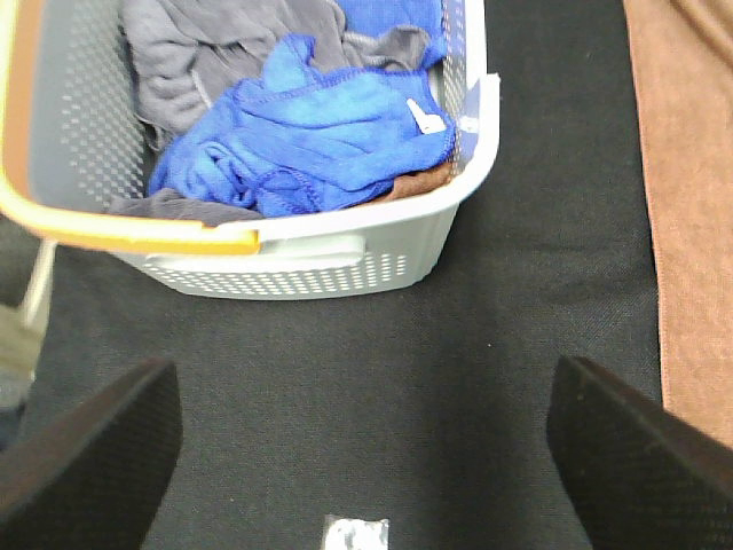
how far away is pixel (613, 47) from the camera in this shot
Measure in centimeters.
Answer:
Approx. 52.8 cm
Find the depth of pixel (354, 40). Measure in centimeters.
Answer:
Approx. 48.4 cm
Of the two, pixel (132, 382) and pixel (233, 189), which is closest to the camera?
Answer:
Pixel (132, 382)
